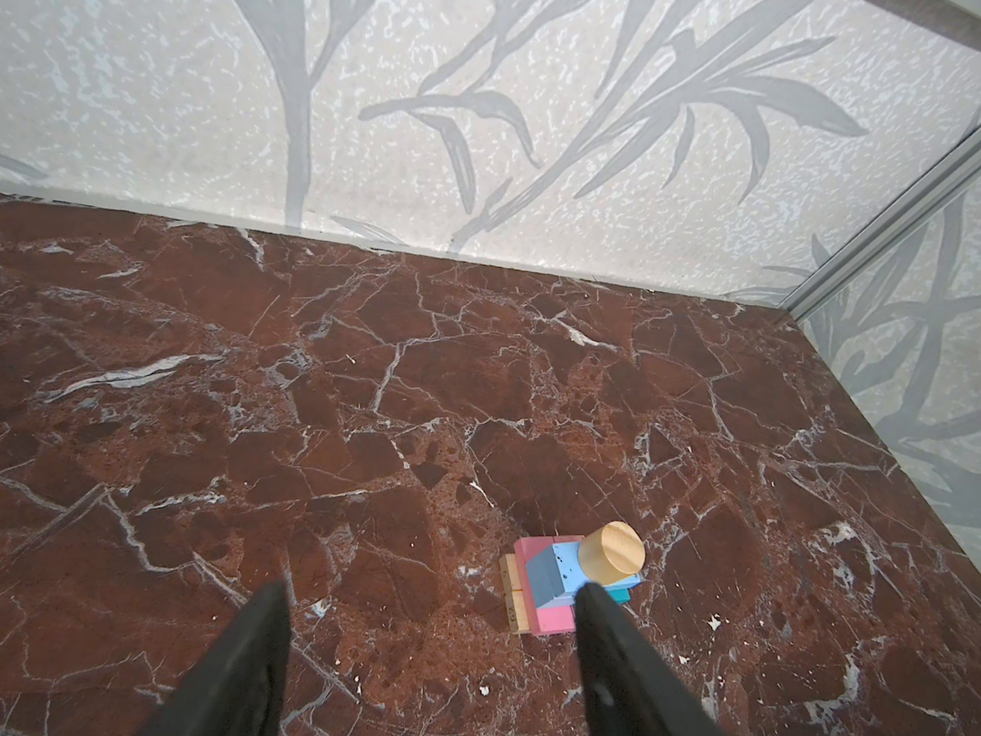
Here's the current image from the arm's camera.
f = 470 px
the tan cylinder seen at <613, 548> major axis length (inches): 1.6
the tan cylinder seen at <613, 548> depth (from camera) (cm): 29.0
